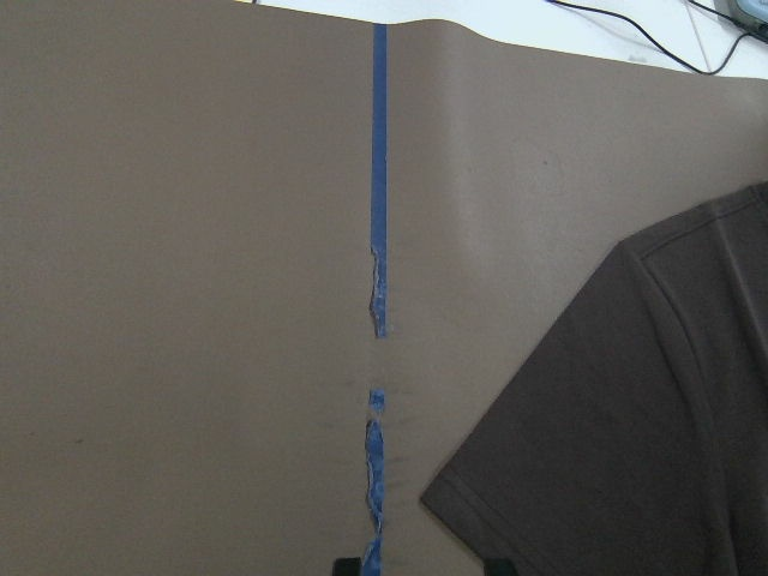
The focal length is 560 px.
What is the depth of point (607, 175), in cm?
40.5
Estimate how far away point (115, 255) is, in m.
0.32
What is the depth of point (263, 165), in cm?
35.7
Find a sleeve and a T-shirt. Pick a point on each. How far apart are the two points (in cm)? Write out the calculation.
Sleeve: at (585, 474), depth: about 30.6 cm
T-shirt: at (617, 461), depth: about 31.2 cm
Offset in the image plane: about 2.1 cm
Depth offset = 31.2 - 30.6 = 0.6 cm
Total distance = sqrt(offset in the image plane^2 + depth offset^2) = sqrt(2.1^2 + 0.6^2) = 2.2 cm
